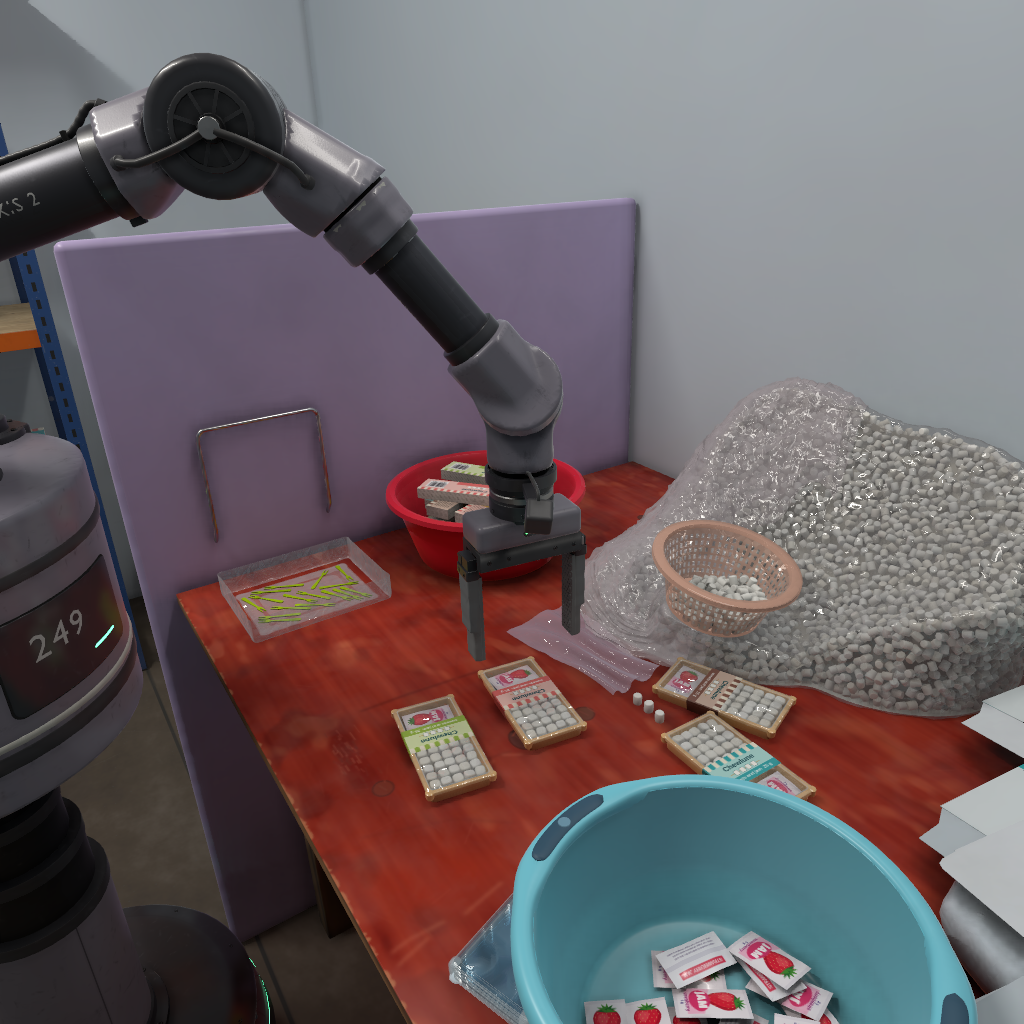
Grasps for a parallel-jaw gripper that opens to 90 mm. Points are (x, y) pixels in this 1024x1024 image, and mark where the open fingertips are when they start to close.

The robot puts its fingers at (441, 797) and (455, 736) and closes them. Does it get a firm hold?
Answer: No

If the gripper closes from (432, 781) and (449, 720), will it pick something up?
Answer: No

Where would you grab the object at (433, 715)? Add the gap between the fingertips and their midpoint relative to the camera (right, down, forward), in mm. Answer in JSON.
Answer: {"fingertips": [[398, 762], [482, 737]], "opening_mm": 90, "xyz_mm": [-73, 244, 813]}

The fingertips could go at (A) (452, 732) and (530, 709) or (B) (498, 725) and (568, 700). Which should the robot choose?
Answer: B

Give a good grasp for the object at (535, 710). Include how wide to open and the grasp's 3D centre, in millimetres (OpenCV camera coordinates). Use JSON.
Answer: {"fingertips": [[491, 717], [565, 694]], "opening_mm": 90, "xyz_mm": [19, 213, 873]}

